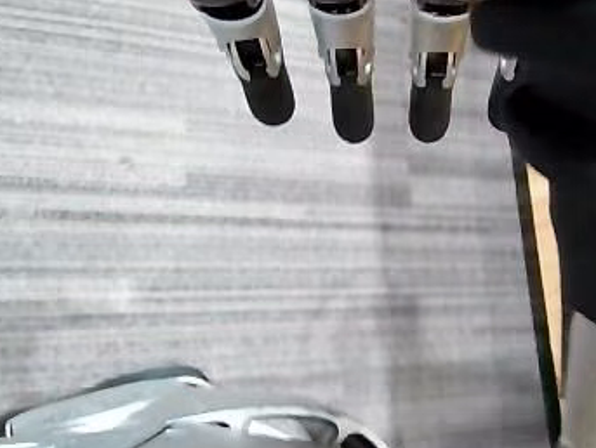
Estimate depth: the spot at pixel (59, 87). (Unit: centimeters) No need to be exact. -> 73 cm
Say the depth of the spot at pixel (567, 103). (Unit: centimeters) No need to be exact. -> 6 cm
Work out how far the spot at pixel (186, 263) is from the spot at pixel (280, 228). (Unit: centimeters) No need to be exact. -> 13 cm
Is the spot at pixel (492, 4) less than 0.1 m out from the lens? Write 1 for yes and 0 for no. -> 1
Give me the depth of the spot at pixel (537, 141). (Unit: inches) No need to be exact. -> 3 in
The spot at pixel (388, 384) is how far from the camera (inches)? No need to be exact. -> 27 in
